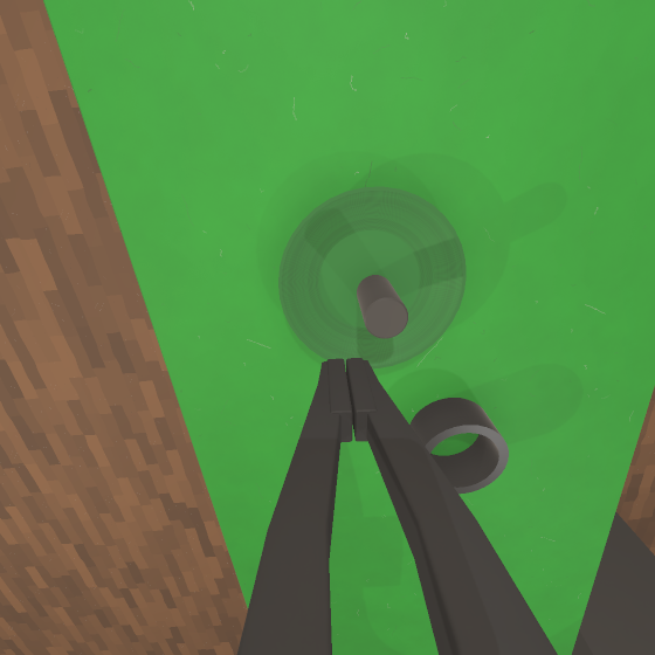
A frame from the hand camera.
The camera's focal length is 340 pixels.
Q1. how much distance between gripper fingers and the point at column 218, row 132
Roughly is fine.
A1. 24 centimeters

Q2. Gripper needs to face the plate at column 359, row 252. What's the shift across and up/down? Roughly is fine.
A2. right by 3 centimeters, up by 2 centimeters

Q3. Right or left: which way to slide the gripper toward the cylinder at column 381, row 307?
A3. right

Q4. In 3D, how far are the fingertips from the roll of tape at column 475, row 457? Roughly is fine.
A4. 32 centimeters

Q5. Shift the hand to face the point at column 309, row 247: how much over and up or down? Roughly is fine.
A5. left by 2 centimeters, up by 3 centimeters

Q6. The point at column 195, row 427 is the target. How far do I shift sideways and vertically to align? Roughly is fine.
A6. left by 16 centimeters, down by 18 centimeters

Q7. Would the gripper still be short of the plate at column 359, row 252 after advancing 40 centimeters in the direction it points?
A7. no

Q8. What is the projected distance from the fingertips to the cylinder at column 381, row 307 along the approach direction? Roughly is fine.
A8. 11 centimeters

